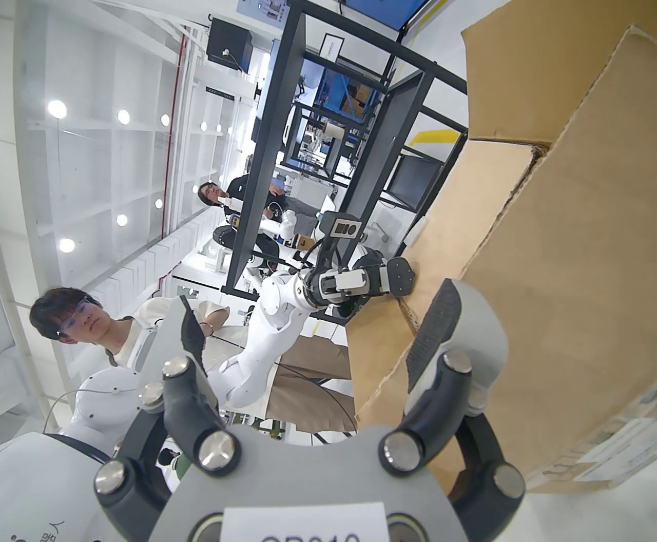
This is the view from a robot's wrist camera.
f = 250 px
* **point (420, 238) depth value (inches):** 14.5
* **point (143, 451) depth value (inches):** 2.5
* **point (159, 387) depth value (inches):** 2.9
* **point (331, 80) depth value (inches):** 87.8
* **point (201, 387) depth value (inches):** 3.0
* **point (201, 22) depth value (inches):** 93.7
